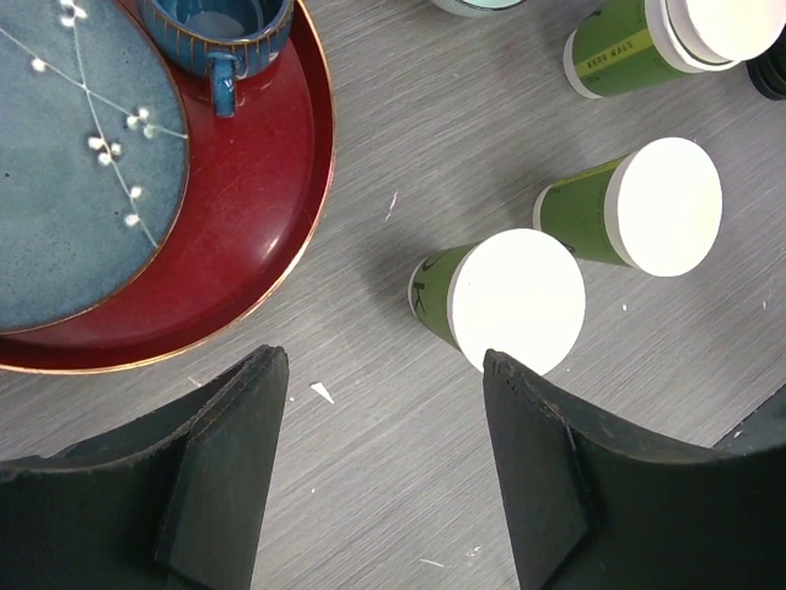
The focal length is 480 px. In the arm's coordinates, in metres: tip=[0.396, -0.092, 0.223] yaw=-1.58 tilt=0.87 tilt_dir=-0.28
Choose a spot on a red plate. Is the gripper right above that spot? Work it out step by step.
Red plate: pixel (260, 178)
Going straight down, the gripper lands at: (299, 310)
Gap right in the image ≈ -0.026 m
Gap up in the image ≈ 0.090 m
Image right, in the arm's axes = (cos(yaw), sin(yaw)) = (cos(-1.58), sin(-1.58)) = (-0.009, -1.000)
Image up, in the arm's axes = (-sin(yaw), cos(yaw)) = (1.000, -0.009)
Move = gap right × image right + gap up × image up = -0.026 × (-0.009, -1.000) + 0.090 × (1.000, -0.009) = (0.090, 0.025) m
Target = tip + move = (0.396, -0.092) + (0.090, 0.025) = (0.486, -0.067) m
Distance to move = √(0.090² + 0.025²) = 0.093 m
Lined up (within 0.02 m)? 0.093 ≥ 0.02, so no
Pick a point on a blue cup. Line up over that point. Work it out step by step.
Blue cup: pixel (225, 42)
Going straight down, the gripper lands at: (299, 310)
Gap right in the image ≈ -0.046 m
Gap up in the image ≈ 0.149 m
Image right, in the arm's axes = (cos(yaw), sin(yaw)) = (cos(-1.58), sin(-1.58)) = (-0.009, -1.000)
Image up, in the arm's axes = (-sin(yaw), cos(yaw)) = (1.000, -0.009)
Move = gap right × image right + gap up × image up = -0.046 × (-0.009, -1.000) + 0.149 × (1.000, -0.009) = (0.149, 0.045) m
Target = tip + move = (0.396, -0.092) + (0.149, 0.045) = (0.545, -0.047) m
Distance to move = √(0.149² + 0.045²) = 0.156 m
Lined up before the move (within 0.02 m)? 0.156 ≥ 0.02, so no
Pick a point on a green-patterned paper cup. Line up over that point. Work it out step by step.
Green-patterned paper cup: pixel (626, 48)
Going straight down, the gripper lands at: (299, 310)
Gap right in the image ≈ 0.215 m
Gap up in the image ≈ 0.182 m
Image right, in the arm's axes = (cos(yaw), sin(yaw)) = (cos(-1.58), sin(-1.58)) = (-0.009, -1.000)
Image up, in the arm's axes = (-sin(yaw), cos(yaw)) = (1.000, -0.009)
Move = gap right × image right + gap up × image up = 0.215 × (-0.009, -1.000) + 0.182 × (1.000, -0.009) = (0.180, -0.217) m
Target = tip + move = (0.396, -0.092) + (0.180, -0.217) = (0.576, -0.309) m
Distance to move = √(0.180² + (-0.217)²) = 0.282 m
Lined up before the move (within 0.02 m)? 0.282 ≥ 0.02, so no
